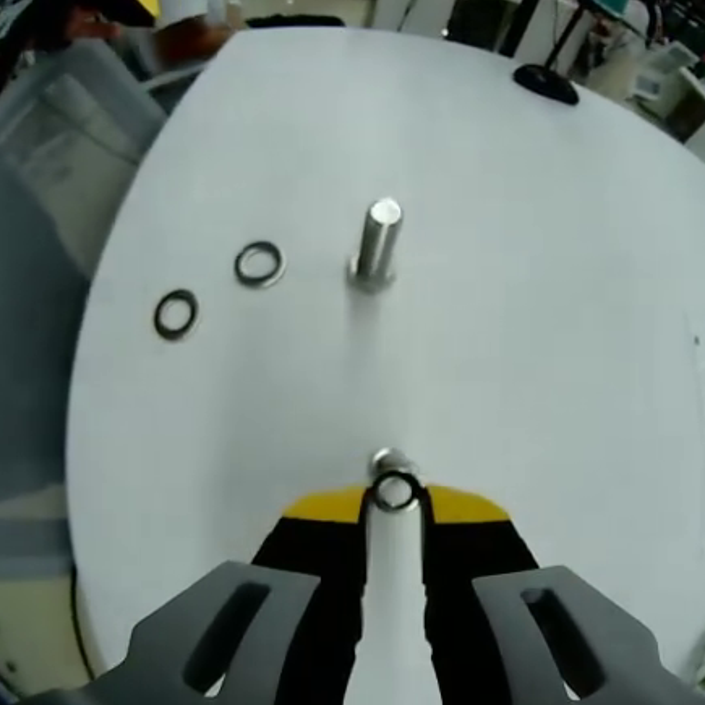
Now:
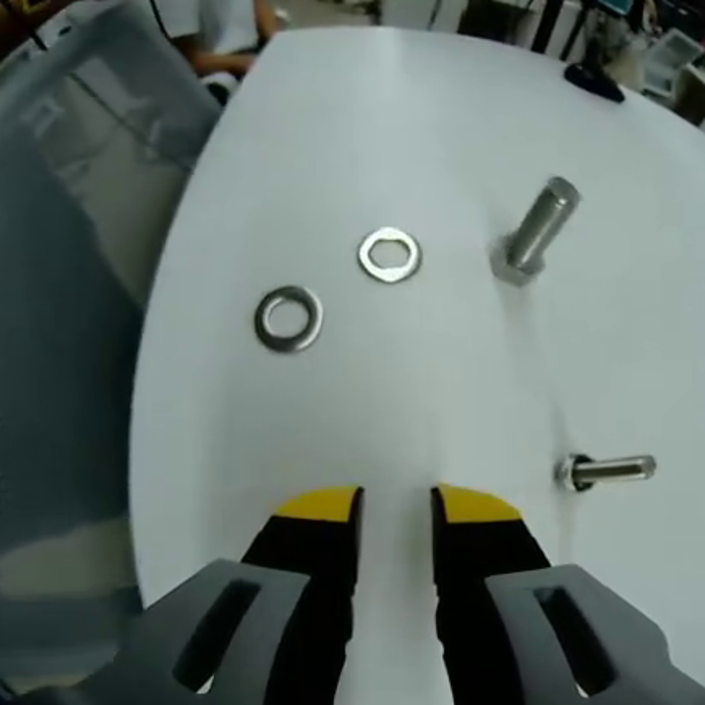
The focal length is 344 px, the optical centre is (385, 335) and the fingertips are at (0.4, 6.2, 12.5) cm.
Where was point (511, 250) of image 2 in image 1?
[360, 261]
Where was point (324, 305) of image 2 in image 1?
[204, 304]
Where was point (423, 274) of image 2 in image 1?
[286, 280]
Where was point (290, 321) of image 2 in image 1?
[179, 316]
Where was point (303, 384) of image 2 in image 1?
[186, 368]
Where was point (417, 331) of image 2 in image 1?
[270, 329]
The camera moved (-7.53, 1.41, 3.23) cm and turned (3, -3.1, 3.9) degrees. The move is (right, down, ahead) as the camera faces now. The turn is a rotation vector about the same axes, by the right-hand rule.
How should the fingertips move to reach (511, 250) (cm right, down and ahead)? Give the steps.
Same point in image 1: (360, 261)
Lens distortion: small
Corrected for the turn = (360, 261) rotated by (-3, 3.1, -3.9) degrees = (374, 281)
Disparity in x = 374 - 511 = -137 px
Pixels from centre = 374 - 385 = -11 px
Depth = (focal length · move right - pixels from centre · move ahead) / disparity = (344 · (-7.53) - (-11) · 3.23) / (-137) = (-2590.32 - (-35.53)) / (-137) = -2554.79 / (-137) = 18.6 cm
Right of the camera ≈ 7.3 cm
Down from the camera ≈ -4.9 cm
Offset = (right, down, depth) - fingertips = (7.3, -4.9, 18.6) - (0.4, 6.2, 12.5) = (6.9, -11.1, 6.1) cm
Would closing now pinch that exact spot? no
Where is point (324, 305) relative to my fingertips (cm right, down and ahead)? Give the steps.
Same point in image 1: (204, 304)
Lens distortion: too large to triangulate
Depth ≈ 17.5 cm
Right of the camera = (x - centre x) · depth / focal length = (324 - 385) · 17.5 / 344 = -3.1 cm
Down from the camera = (y - centre y) · depth / focal length = (305 - 335) · 17.5 / 344 = -1.5 cm
Offset = (right, down, depth) - fingertips = (-3.1, -1.5, 17.5) - (0.4, 6.2, 12.5) = (-3.5, -7.7, 5.0) cm
Would closing now pinch that exact spot? no
